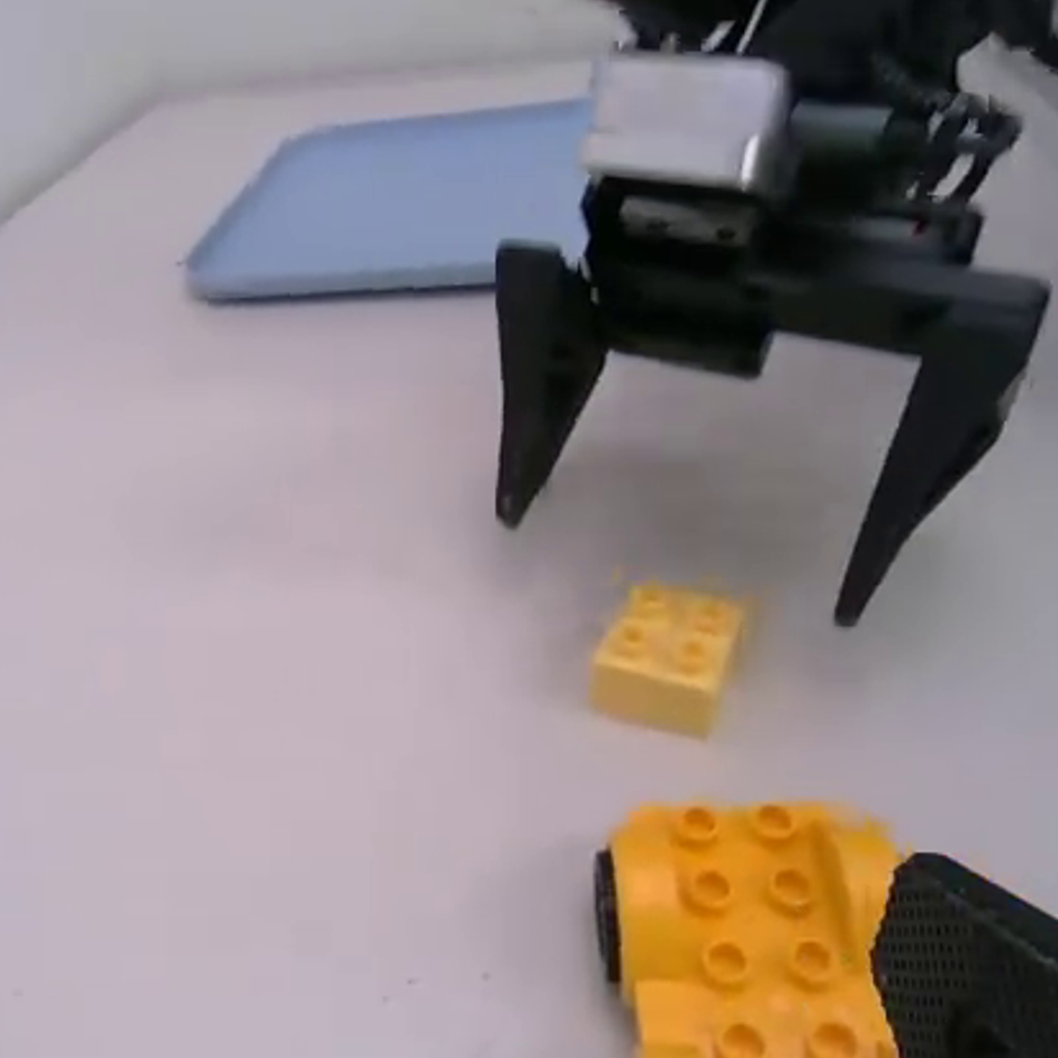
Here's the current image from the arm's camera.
[INFO] the yellow block near (666, 653) - width: 0.032 meters.
